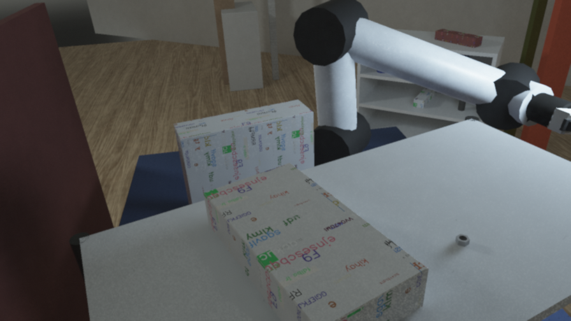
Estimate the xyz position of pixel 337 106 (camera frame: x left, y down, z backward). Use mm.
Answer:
(-104, -107, -858)

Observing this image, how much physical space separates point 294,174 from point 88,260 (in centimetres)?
19.4

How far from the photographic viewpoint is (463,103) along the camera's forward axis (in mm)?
1828

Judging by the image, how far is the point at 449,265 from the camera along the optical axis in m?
0.343

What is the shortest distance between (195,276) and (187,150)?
0.280 metres

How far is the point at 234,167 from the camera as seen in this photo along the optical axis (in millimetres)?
638

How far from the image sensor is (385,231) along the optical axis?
15.08 inches

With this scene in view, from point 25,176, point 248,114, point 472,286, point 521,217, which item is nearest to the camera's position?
point 472,286

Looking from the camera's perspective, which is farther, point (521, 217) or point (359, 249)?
point (521, 217)

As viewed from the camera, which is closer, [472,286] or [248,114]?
[472,286]

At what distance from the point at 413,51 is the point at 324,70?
0.169 metres

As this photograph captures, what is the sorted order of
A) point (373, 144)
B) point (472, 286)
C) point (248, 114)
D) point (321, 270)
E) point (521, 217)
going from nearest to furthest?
point (321, 270) < point (472, 286) < point (521, 217) < point (248, 114) < point (373, 144)

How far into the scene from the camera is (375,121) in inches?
83.63

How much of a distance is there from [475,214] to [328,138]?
496 millimetres

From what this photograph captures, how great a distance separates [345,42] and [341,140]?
0.195 meters

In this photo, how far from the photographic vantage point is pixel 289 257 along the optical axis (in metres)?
0.306

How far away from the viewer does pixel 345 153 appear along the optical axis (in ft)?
2.861

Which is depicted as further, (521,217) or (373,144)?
(373,144)

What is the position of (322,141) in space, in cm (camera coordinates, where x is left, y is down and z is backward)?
(-7.7, -3.9, -88.7)

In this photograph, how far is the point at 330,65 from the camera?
0.820 metres

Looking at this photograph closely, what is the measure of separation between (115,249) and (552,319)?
0.612m

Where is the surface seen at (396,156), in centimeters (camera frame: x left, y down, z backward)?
(-12.8, -0.5, -49.8)

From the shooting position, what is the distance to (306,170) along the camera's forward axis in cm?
48.0
